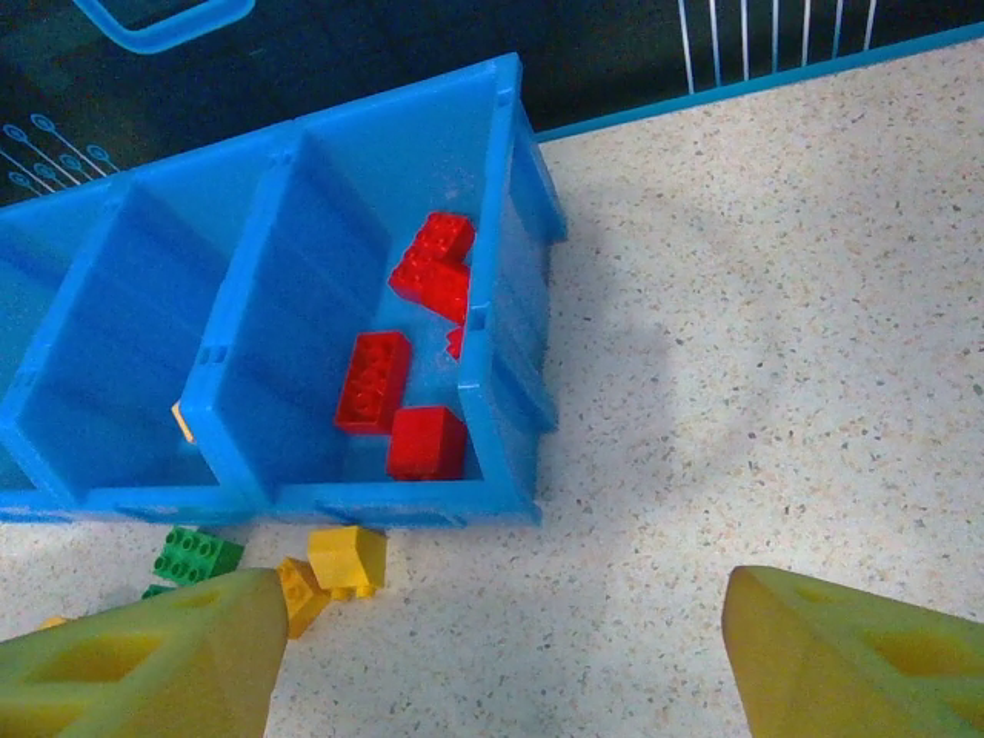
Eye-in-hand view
Input: Camera directions only: what left/right, up/down and forward/back move takes the red lego brick seen at (374, 385) to the yellow brick seen at (305, 598)? (Unit: centimeters) Count right and down and forward as positive.
Output: (-3.0, 11.7, -4.2)
Input: Is the width of the red lego brick seen at (374, 385) shorter than 8 centimeters?
Output: Yes
